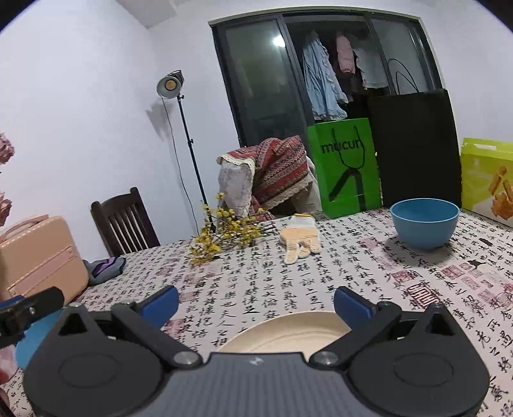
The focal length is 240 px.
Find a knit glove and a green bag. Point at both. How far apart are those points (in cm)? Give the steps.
Knit glove: at (300, 236), depth ≈ 54.7 cm
Green bag: at (342, 147), depth ≈ 59.3 cm
Offset in the image plane ≈ 27.7 cm
Depth offset = 59.3 - 54.7 = 4.6 cm
Distance = √(offset in the image plane² + depth offset²) = √(27.7² + 4.6²) = 28.1 cm
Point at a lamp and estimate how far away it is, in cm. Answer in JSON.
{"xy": [170, 86], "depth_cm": 143.8}
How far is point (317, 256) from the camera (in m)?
0.473
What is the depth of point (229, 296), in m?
0.408
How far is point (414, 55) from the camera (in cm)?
162.0
